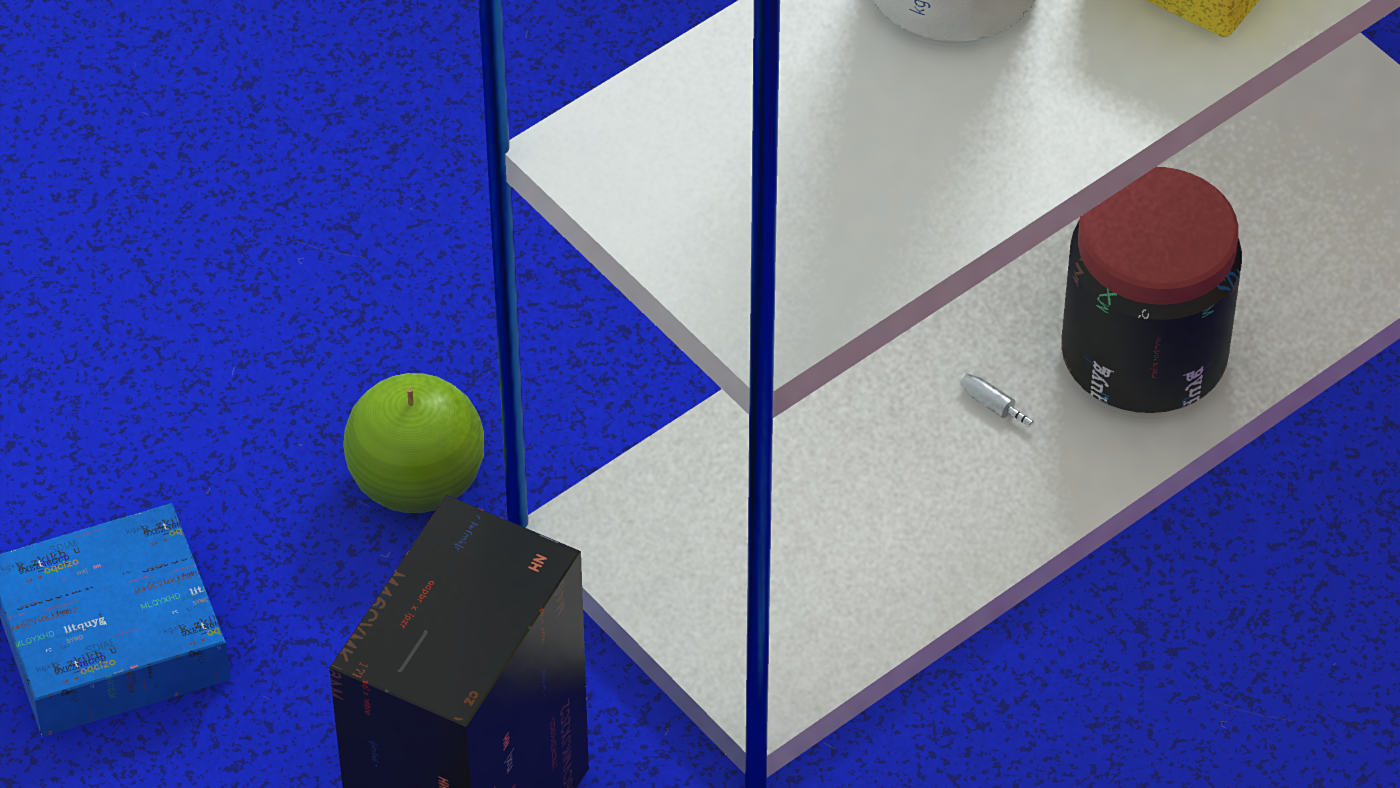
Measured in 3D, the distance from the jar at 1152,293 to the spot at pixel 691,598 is 0.25 meters.
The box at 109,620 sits 2.13 meters from the camera.
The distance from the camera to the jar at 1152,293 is 2.15 meters.
